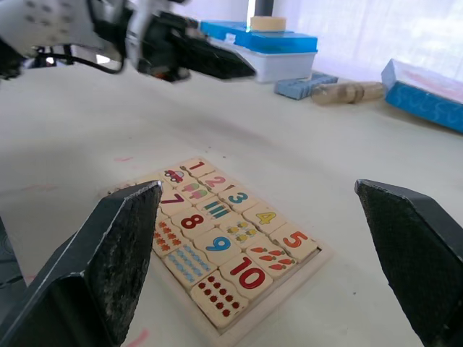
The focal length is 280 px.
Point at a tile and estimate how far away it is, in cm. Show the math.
Pixel: (218, 298)
Edge pixels: (199, 281), (235, 316)
Span in the image = √((235 − 199)² + (316 − 281)²) = 50 px
True span ≈ 3.7 cm
Distance = focal length × true span ÷ span in the image = 280 × 3.7 ÷ 50 = 20.7 cm
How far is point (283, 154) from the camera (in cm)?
38.2
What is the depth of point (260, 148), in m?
0.392
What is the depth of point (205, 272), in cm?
21.8
